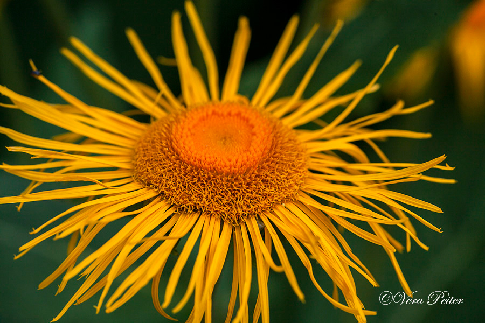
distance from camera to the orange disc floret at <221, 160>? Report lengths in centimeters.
11.2
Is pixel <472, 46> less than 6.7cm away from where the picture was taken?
No.
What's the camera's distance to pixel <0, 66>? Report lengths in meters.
0.151
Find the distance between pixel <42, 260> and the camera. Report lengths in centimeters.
12.7
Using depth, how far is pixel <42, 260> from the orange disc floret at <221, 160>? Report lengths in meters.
0.044
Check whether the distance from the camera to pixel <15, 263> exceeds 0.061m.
Yes.
